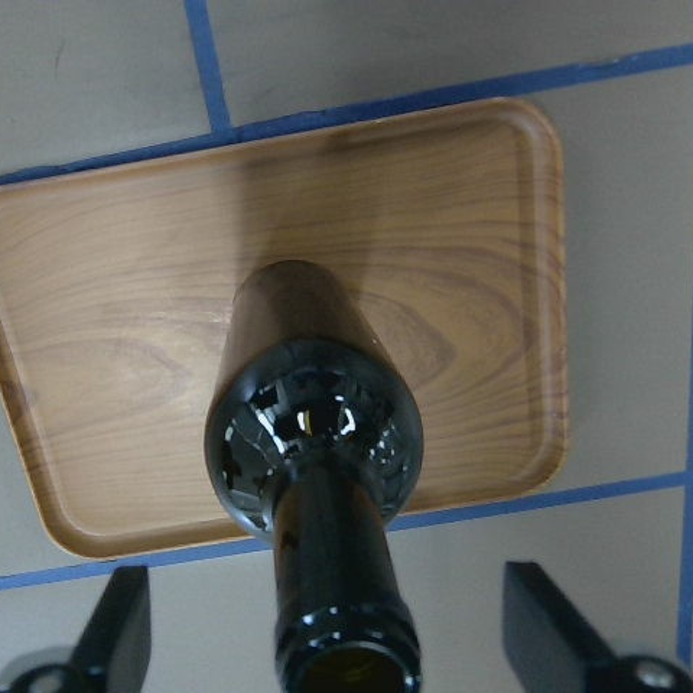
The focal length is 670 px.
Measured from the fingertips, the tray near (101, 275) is 24.3 cm away.
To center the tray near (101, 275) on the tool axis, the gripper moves 10.4 cm left and 7.4 cm up.
